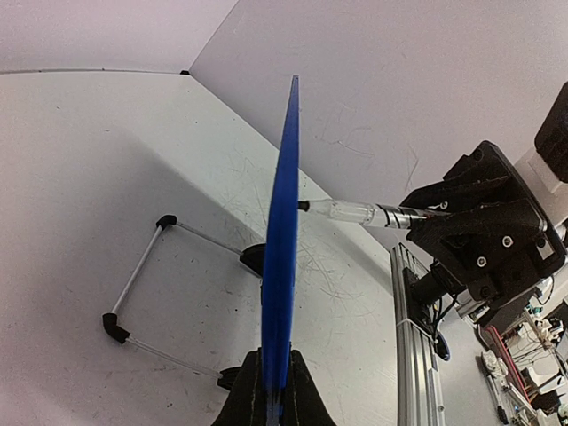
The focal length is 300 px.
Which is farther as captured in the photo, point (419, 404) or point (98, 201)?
point (419, 404)

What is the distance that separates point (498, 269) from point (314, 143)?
0.627 metres

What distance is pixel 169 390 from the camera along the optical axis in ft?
0.624

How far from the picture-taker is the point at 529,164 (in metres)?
0.137

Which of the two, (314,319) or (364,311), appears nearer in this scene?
(314,319)

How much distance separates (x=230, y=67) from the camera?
0.757 meters

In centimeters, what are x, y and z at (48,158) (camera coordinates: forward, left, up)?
(26.0, 24.8, 5.3)

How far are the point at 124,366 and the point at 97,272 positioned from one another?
84 millimetres

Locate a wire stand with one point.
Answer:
(137,270)

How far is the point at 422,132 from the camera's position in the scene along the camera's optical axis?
0.656 metres

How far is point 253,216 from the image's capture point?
44.7 cm

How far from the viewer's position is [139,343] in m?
0.204

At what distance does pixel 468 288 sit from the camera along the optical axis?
15.8cm

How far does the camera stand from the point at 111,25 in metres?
0.429

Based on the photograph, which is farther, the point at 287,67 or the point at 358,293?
the point at 287,67

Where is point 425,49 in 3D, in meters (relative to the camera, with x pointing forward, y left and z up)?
(0.595, -0.357, 0.379)

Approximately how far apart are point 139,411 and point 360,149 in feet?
2.266

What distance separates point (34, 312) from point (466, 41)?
0.883 meters
